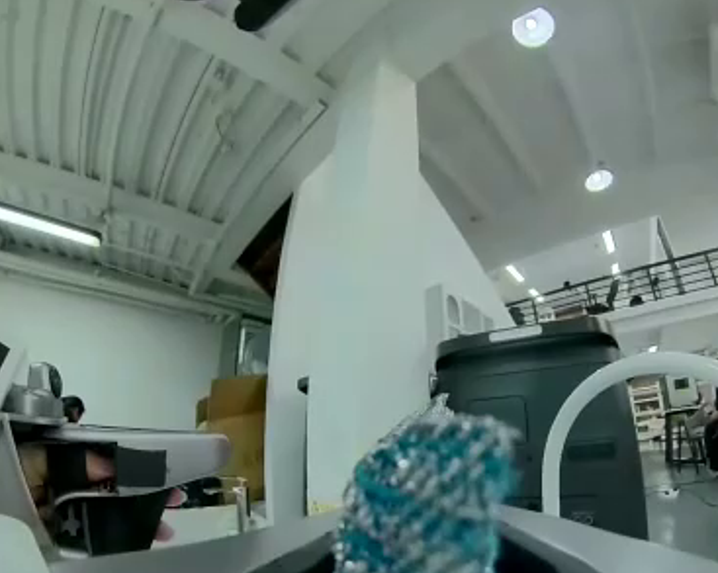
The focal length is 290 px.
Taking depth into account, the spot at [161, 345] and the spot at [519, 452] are 395.7 cm apart.
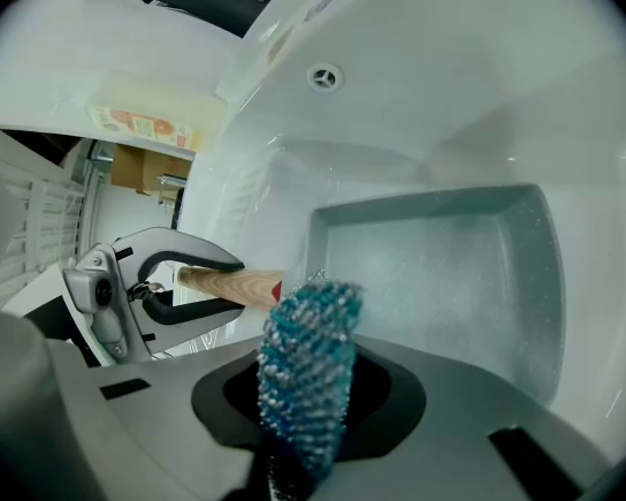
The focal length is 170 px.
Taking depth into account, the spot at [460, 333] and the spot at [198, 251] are 24.0 cm apart.
